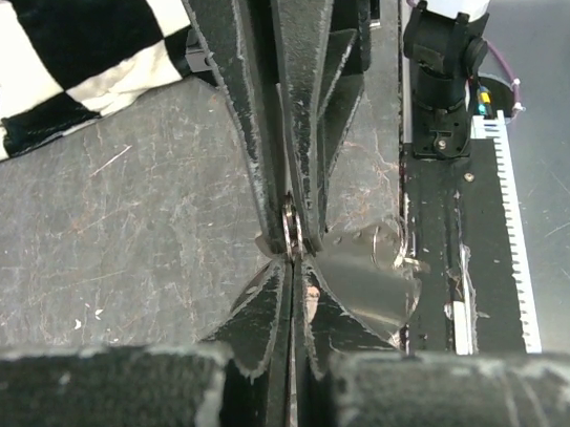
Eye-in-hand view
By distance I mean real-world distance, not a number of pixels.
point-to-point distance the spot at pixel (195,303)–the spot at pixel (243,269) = 2.5 in
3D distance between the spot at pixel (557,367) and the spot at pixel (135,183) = 24.1 in
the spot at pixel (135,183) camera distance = 23.8 in
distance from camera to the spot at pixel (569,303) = 17.5 in
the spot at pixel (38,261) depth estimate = 22.0 in
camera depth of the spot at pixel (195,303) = 19.8 in
